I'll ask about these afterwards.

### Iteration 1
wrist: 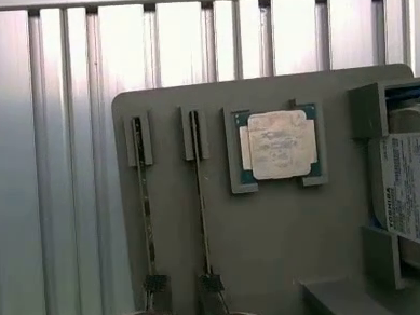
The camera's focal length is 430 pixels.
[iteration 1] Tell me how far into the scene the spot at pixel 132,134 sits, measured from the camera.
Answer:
26.2 cm

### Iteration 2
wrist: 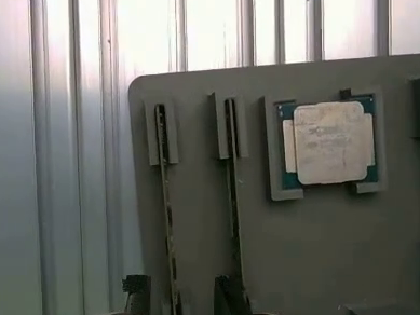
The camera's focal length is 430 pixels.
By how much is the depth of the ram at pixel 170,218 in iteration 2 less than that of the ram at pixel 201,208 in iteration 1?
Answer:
4.9 cm
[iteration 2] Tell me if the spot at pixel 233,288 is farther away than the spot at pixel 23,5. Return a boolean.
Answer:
false
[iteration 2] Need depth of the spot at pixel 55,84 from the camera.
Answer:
23.7 cm
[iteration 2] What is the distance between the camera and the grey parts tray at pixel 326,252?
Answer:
25.1 cm
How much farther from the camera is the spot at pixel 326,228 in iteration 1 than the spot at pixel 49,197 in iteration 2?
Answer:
6.2 cm
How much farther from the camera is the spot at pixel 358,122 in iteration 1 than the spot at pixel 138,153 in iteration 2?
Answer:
5.2 cm
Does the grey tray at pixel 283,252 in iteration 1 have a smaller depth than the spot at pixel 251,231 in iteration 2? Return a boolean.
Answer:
false
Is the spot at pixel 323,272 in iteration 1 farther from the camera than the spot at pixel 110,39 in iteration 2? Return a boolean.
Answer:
true
